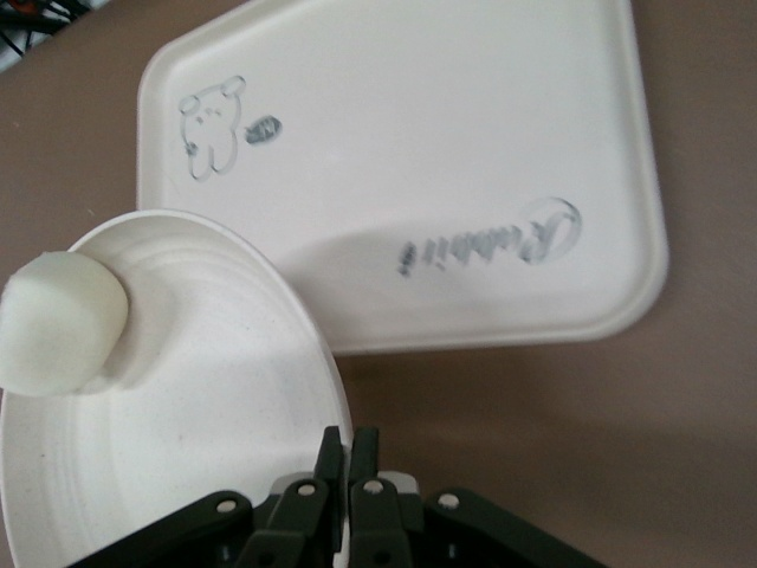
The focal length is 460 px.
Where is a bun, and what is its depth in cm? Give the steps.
Position in the image: (59, 322)
Edges: (64, 251), (64, 394)
Span in pixels = 394 − 251 = 143 px
True span ≈ 6.1 cm
Depth = focal length × true span / span in pixels = 460 × 6.1 / 143 = 19.6 cm
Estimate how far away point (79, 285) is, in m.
0.191
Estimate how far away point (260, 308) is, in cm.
18.8
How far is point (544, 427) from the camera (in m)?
0.201
